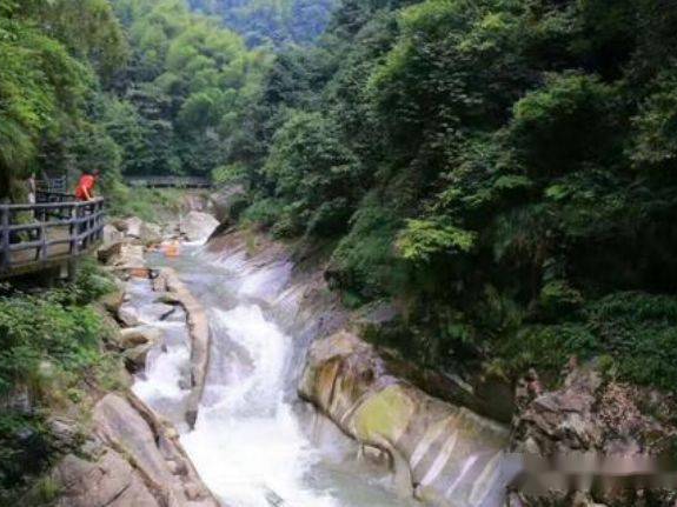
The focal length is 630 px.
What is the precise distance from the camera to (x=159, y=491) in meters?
7.63

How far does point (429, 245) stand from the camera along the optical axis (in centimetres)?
991

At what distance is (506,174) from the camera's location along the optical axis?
9.94 meters

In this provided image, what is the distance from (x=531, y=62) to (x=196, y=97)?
44.8 m

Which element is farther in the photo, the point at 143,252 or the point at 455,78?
the point at 143,252

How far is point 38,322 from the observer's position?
6.61m

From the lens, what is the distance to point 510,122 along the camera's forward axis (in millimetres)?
10717

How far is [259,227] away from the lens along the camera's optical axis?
25.3 m

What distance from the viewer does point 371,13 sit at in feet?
96.2

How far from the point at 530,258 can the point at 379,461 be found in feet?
13.2

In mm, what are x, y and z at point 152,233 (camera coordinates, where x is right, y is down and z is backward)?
(-10444, -1125, -35216)

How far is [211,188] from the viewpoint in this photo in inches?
1930

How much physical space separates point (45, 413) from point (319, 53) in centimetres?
2775

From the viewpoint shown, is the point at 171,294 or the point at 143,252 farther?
the point at 143,252

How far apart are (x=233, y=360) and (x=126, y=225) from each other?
22138 mm

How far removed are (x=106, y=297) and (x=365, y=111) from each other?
796 centimetres

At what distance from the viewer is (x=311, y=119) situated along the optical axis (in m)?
21.6

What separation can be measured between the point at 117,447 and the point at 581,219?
274 inches

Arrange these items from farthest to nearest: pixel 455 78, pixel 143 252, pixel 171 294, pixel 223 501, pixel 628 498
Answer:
pixel 143 252 > pixel 171 294 > pixel 455 78 > pixel 223 501 > pixel 628 498

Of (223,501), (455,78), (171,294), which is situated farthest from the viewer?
(171,294)

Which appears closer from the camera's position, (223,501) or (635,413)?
(635,413)

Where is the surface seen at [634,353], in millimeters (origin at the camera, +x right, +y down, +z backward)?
(3661, 1240, -7927)

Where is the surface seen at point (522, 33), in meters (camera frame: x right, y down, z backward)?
(3.35, -4.02, -11.63)
